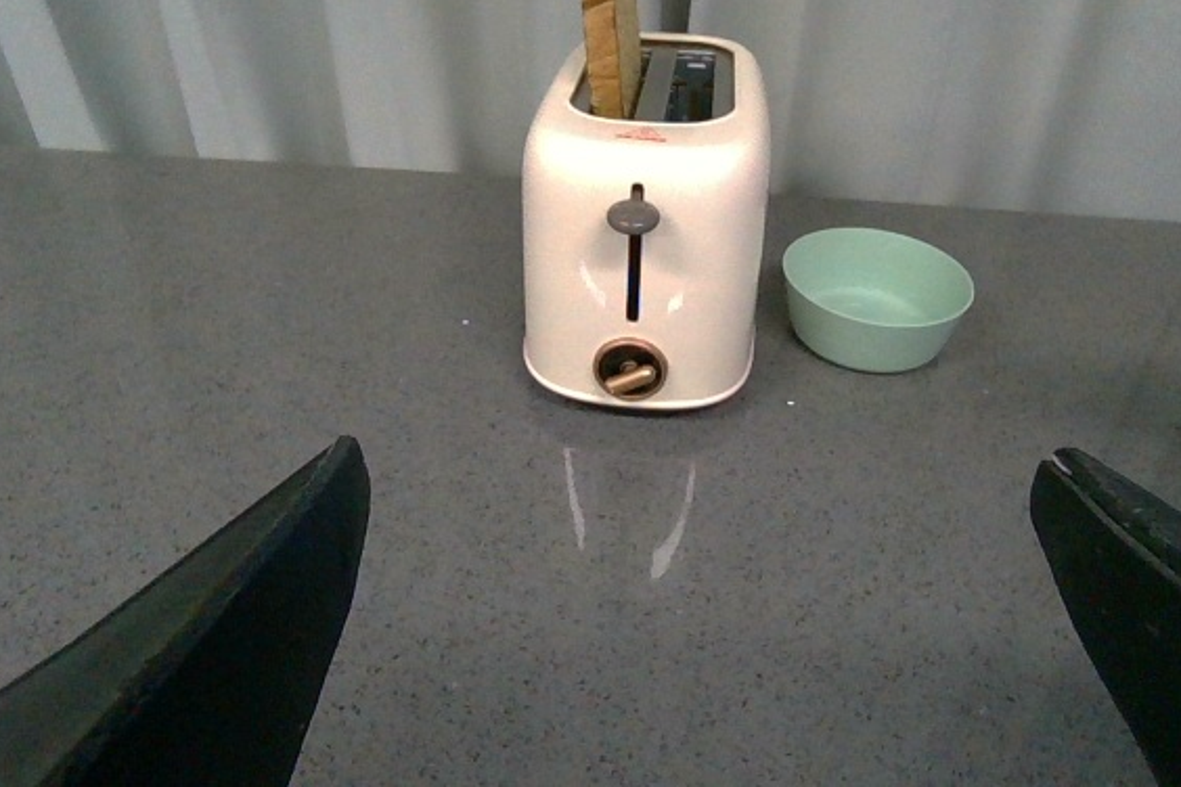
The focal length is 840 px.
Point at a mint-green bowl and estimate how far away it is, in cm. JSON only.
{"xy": [878, 300], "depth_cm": 58.3}
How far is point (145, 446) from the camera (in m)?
0.451
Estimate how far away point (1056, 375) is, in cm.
52.7
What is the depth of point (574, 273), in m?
0.423
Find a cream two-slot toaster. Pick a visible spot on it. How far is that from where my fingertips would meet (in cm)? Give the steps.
Where the fingertips would meet: at (692, 472), depth ~ 10.2 cm
Cream two-slot toaster: at (645, 206), depth ~ 38.6 cm
Forward = object depth - fingertip depth = 38.6 - 10.2 = 28.4 cm
Right of the fingertips ~ 0.4 cm
Down from the fingertips ~ -6.3 cm
Distance = sqrt(forward**2 + right**2 + down**2) = sqrt(28.4**2 + 0.4**2 + (-6.3)**2) = 29.1 cm
